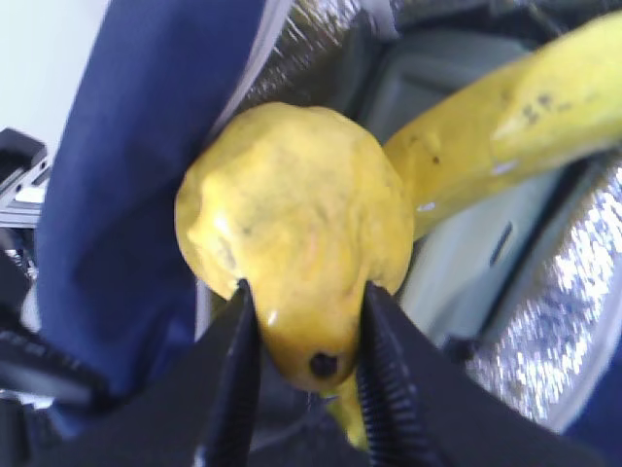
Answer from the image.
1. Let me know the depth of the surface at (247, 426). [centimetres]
9.4
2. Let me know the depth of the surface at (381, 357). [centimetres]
9.0
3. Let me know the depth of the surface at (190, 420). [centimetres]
6.6
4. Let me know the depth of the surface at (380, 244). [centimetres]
11.9
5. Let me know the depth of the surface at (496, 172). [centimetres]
14.0
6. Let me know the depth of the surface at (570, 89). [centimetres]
12.8
